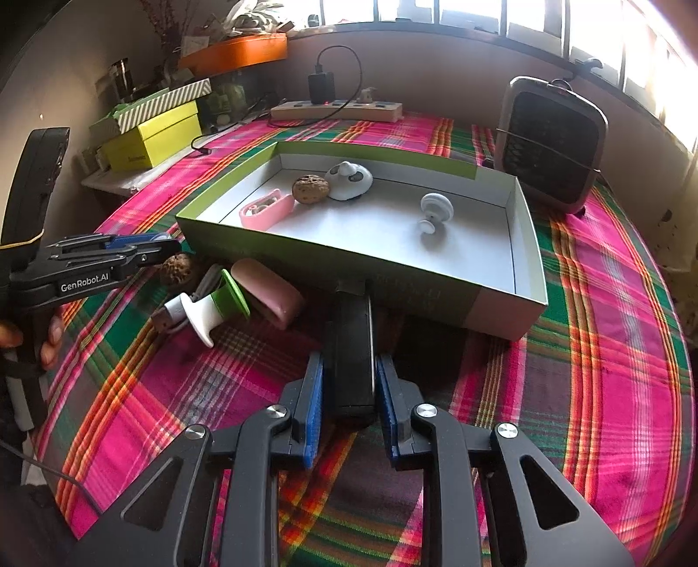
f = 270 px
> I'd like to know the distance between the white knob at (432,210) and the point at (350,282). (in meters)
0.096
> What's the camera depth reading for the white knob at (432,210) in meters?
0.180
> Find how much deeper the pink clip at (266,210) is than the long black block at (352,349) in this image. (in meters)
0.082
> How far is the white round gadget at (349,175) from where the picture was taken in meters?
0.212
